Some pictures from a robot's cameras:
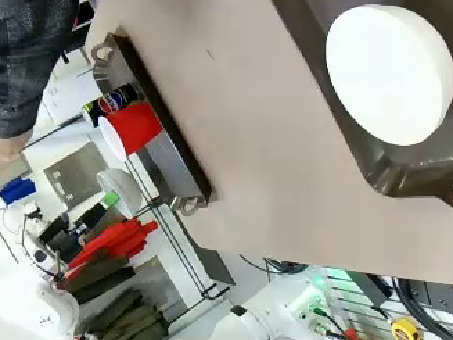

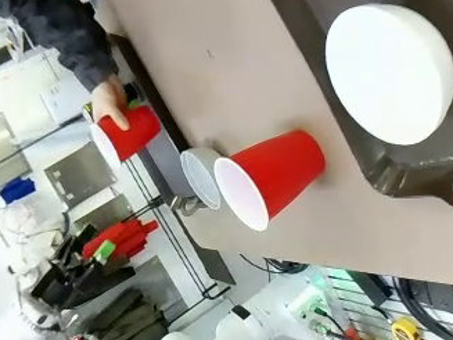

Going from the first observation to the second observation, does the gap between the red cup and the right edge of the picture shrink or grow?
shrink
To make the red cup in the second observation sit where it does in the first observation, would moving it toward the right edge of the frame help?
no
